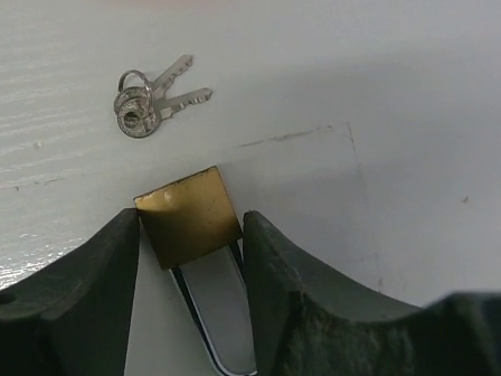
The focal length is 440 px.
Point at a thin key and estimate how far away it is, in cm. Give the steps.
Location: (164, 106)
Opposite edges: (154, 110), (209, 98)
Size in pixels = sqrt((209 - 154)^2 + (110 - 98)^2) = 56 px
Real size: about 2.0 cm
Depth = focal length * real size / size in pixels = 440 * 2.0 / 56 = 15.7 cm
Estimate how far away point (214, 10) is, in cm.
16.0
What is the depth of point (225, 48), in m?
0.159
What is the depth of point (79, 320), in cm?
7.1
